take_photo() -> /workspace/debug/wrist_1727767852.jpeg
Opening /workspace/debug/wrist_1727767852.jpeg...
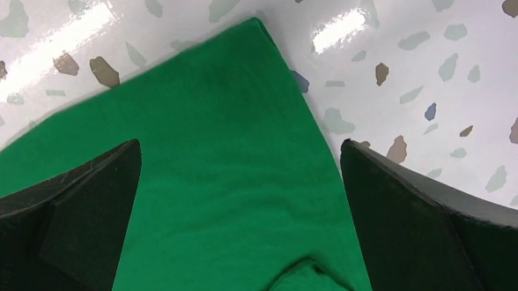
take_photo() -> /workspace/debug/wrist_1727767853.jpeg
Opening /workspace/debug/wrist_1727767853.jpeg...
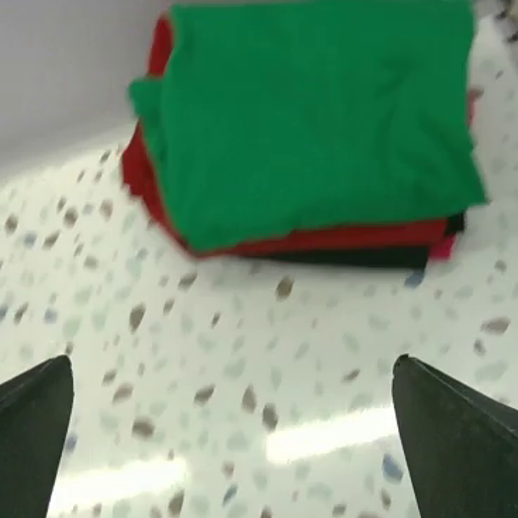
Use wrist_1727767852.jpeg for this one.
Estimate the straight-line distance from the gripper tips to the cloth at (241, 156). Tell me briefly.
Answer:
The cloth at (241, 156) is located 2.5 in from the end effector's fingertips.
